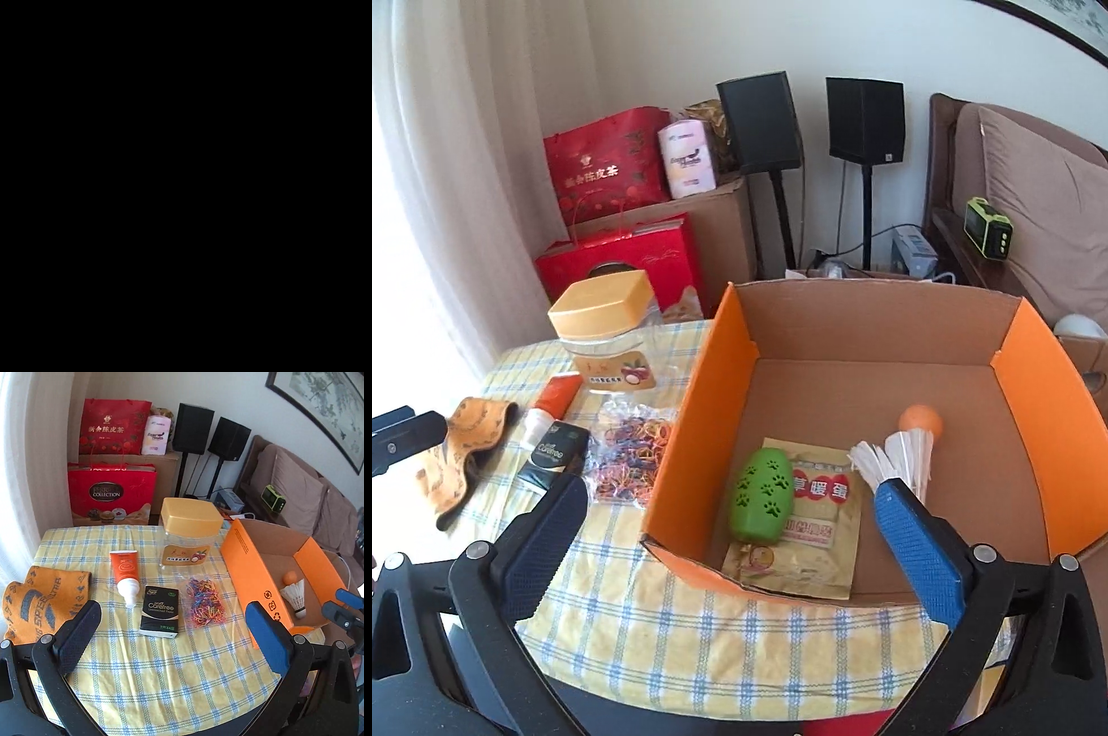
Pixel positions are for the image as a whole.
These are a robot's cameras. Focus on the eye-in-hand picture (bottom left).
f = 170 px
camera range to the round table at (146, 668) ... 19.0 centimeters
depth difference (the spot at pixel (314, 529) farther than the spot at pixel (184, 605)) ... 85.5 centimeters
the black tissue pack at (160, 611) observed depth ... 23.1 centimeters
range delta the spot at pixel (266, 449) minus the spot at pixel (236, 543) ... 50.4 centimeters
